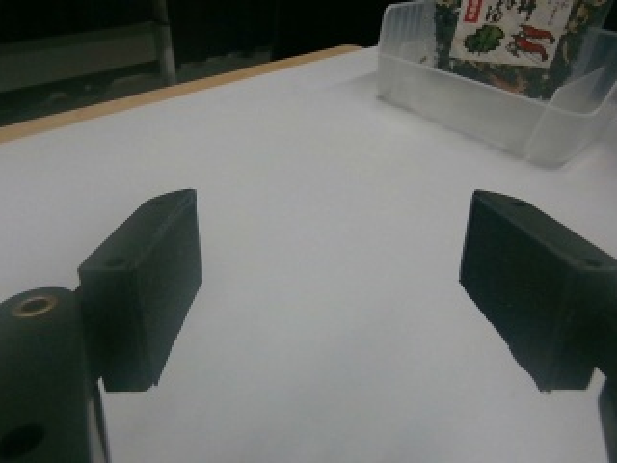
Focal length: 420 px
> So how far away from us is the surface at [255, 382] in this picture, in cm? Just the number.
18.9
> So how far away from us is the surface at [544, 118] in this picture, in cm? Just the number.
35.0
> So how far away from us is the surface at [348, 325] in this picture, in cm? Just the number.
22.0
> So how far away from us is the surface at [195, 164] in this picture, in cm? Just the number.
33.6
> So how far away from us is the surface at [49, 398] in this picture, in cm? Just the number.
5.5
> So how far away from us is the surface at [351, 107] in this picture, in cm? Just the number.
45.7
